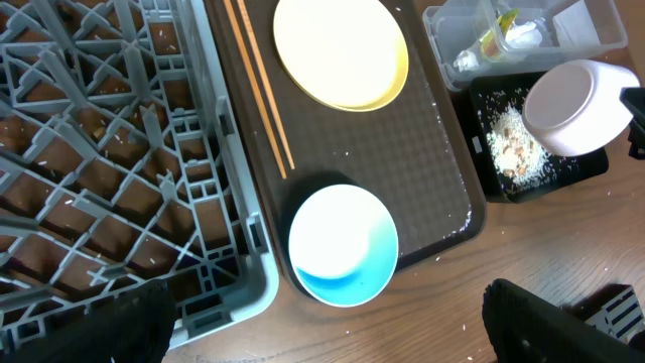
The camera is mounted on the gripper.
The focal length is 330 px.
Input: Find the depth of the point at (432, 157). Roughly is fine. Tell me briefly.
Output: 449 millimeters.
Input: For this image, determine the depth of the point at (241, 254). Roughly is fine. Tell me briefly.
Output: Around 313 millimeters.
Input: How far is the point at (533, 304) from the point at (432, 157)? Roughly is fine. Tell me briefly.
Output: Estimated: 392 millimeters.
